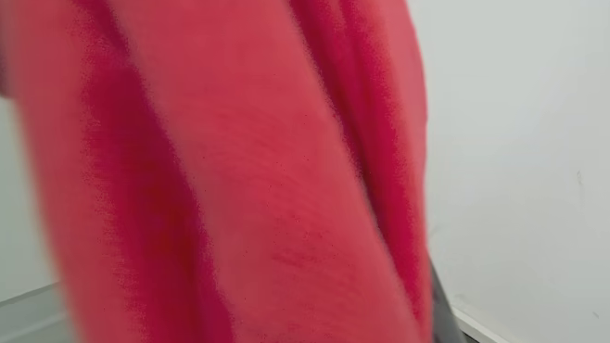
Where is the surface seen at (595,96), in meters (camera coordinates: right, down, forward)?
(0.345, -0.092, 0.493)

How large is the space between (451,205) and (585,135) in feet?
0.85

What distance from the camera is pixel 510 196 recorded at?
62.4cm

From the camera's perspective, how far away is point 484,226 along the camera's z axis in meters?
0.68

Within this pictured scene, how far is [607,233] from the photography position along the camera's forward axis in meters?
0.51

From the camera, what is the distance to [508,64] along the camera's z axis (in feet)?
1.91

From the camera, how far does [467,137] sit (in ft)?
2.19

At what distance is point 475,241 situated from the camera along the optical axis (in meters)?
0.70

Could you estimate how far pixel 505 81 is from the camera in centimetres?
59.1

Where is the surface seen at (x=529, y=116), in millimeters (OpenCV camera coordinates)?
(300, -77, 571)

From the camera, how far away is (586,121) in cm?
50.8

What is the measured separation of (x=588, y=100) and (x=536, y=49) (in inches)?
3.71

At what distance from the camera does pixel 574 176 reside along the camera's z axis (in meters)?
0.54

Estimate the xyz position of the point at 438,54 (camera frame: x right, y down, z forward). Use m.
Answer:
(0.202, -0.181, 0.678)
